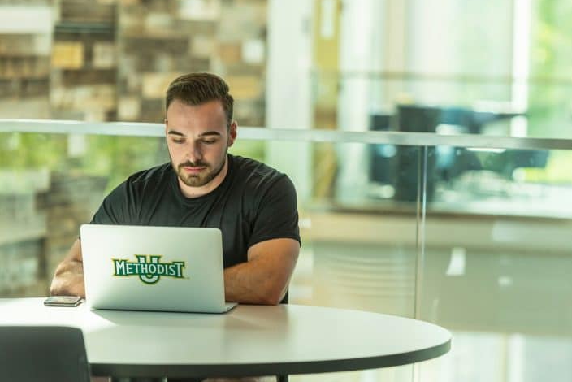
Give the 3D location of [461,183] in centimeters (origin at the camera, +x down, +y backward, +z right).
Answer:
(-3, -733, 78)

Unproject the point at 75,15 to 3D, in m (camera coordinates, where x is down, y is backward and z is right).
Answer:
(-1.24, -11.72, -1.49)

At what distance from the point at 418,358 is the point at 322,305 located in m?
2.80

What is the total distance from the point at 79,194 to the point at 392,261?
1.31 m

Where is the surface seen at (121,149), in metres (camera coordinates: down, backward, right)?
(-0.15, -5.94, -0.59)

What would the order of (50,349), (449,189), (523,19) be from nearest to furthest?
(50,349)
(449,189)
(523,19)

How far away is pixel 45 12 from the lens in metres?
11.5

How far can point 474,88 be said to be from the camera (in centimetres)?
1296

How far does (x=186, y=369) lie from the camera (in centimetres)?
272

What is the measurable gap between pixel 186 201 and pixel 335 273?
5.66ft

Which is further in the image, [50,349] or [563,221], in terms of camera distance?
[563,221]

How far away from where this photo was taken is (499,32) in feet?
51.3

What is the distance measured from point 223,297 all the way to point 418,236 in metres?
2.20

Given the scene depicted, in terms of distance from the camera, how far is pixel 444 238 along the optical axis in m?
5.90

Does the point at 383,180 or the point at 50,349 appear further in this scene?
the point at 383,180

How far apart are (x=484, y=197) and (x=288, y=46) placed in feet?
20.1

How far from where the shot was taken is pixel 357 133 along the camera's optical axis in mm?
5412

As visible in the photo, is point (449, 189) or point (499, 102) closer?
point (449, 189)

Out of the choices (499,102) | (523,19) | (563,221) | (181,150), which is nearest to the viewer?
(181,150)

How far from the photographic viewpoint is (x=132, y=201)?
418 cm

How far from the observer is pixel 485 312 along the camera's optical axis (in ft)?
18.2

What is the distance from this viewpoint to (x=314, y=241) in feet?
19.2

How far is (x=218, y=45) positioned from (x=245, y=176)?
28.0 ft
